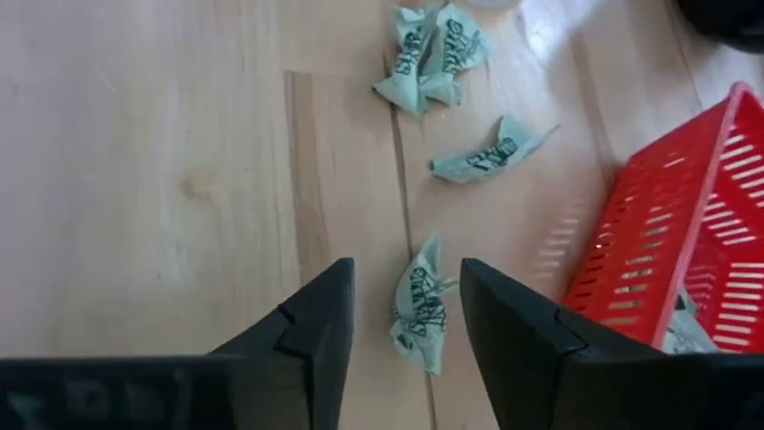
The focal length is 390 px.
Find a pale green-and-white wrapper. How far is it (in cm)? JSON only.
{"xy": [418, 332], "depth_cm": 13.6}
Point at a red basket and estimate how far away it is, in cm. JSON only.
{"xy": [677, 237], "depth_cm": 13.8}
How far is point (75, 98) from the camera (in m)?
0.12
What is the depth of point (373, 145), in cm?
15.9
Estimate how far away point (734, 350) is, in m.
0.19
